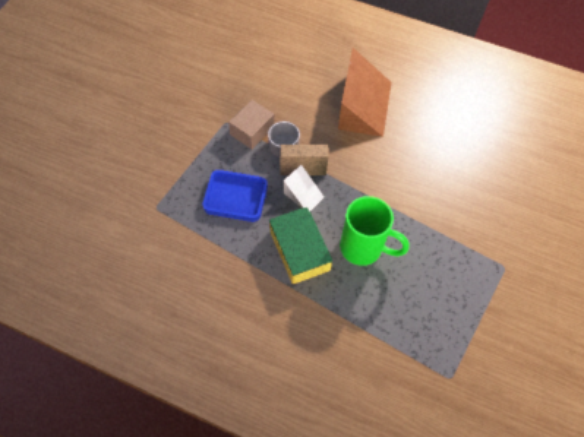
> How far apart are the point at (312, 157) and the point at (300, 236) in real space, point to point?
14.0 centimetres
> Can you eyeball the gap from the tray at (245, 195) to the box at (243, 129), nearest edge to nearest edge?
6.1 centimetres
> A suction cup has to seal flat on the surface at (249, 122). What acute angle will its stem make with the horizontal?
90 degrees
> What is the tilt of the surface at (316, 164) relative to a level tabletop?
89 degrees
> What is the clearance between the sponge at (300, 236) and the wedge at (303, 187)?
1.1 centimetres
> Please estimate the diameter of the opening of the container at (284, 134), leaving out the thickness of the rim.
5.1 centimetres
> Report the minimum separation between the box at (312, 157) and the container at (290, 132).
1.1 centimetres
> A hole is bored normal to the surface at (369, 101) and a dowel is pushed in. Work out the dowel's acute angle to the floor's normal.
41 degrees
